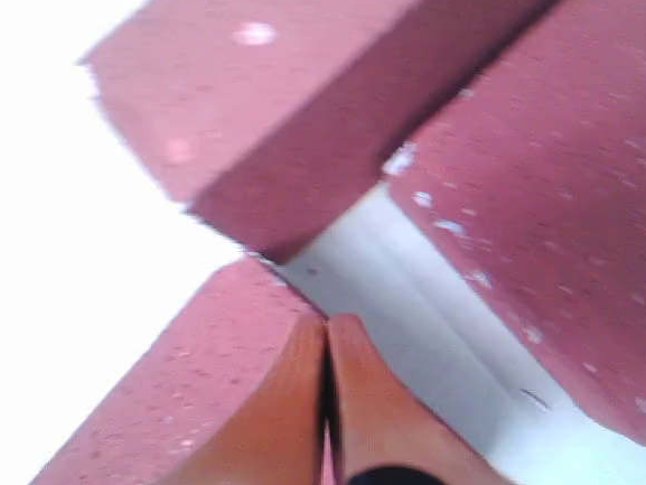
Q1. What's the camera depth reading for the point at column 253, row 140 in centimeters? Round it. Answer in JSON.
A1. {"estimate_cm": 14}

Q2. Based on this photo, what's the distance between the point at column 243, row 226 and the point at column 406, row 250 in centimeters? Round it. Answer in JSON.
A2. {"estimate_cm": 9}

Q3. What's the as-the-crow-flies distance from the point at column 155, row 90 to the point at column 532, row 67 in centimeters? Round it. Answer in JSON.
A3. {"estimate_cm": 12}

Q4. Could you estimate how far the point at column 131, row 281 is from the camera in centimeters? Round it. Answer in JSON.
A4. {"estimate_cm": 26}

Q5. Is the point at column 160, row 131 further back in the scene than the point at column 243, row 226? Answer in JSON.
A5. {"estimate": false}

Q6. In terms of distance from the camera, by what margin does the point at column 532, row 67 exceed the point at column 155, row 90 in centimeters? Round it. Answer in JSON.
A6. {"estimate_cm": 4}

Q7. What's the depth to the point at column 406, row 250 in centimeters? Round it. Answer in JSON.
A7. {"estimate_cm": 24}

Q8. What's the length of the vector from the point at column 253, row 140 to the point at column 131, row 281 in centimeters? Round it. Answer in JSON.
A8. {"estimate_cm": 14}

